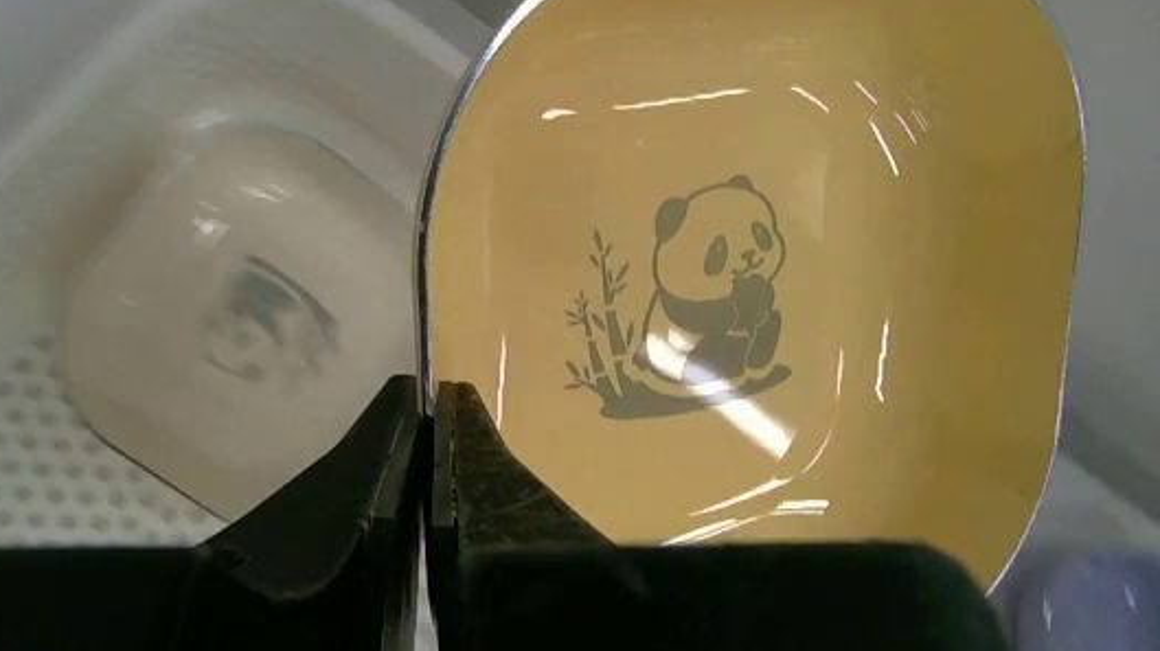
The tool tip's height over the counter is 10 in.
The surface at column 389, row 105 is 2 in above the counter.
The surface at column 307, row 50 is 2 in above the counter.
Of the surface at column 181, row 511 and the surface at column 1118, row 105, the surface at column 181, row 511 is lower.
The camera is 16 in above the counter.
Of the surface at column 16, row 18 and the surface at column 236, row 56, the surface at column 16, row 18 is lower.
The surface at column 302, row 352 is 1 in above the counter.
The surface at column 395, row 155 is 1 in above the counter.
